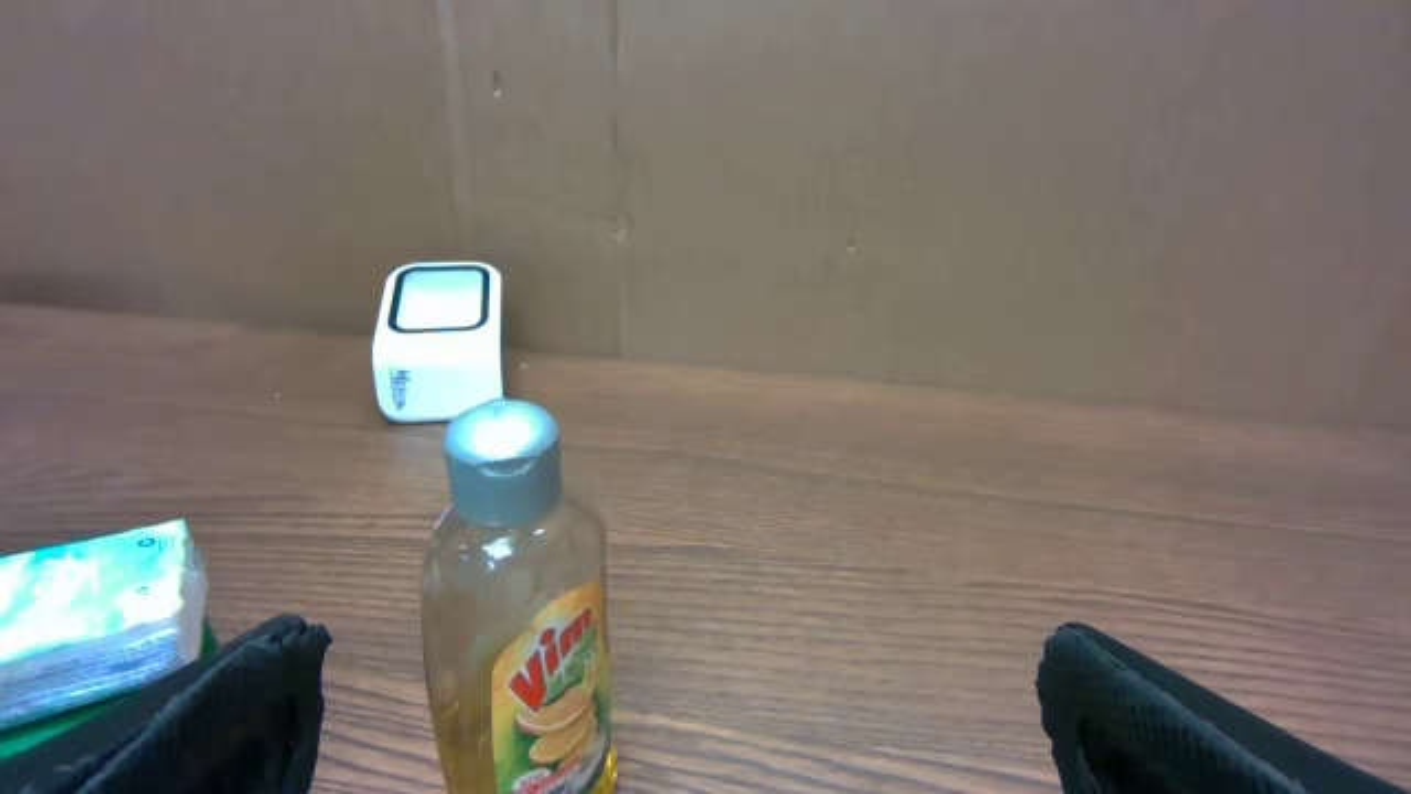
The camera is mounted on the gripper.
Making a collage where they overlap and the real depth order is kept, which of the white barcode scanner or the bottle @ <512, 576> goes behind? Format: JSON
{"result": "the white barcode scanner"}
If a fog effect that thickens with distance were added to this image, which of the white barcode scanner or the bottle @ <512, 576> would stay more clearly visible? Format: JSON
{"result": "the bottle"}
